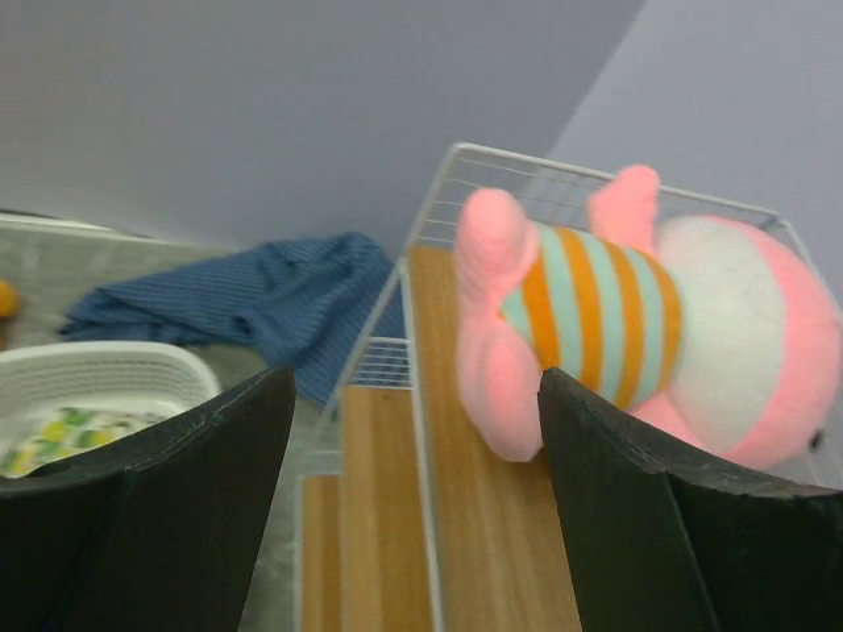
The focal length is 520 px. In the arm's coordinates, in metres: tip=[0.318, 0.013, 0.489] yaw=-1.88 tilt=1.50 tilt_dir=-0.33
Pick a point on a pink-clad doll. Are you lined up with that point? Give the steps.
Pink-clad doll: pixel (692, 319)
Spot straight below the gripper: (284, 593)
Gap right in the image ≈ 0.112 m
Gap up in the image ≈ 0.044 m
Image right, in the arm's axes = (cos(yaw), sin(yaw)) = (cos(-1.88), sin(-1.88)) = (-0.304, -0.953)
Image up, in the arm's axes = (-sin(yaw), cos(yaw)) = (0.953, -0.304)
Move = gap right · image right + gap up · image up = 0.112 · (-0.304, -0.953) + 0.044 · (0.953, -0.304) = (0.008, -0.120) m
Goal = tip + move = (0.318, 0.013) + (0.008, -0.120) = (0.326, -0.107) m
Distance to move = √(0.008² + (-0.120)²) = 0.120 m
Lined up (within 0.02 m)? 0.120 ≥ 0.02, so no
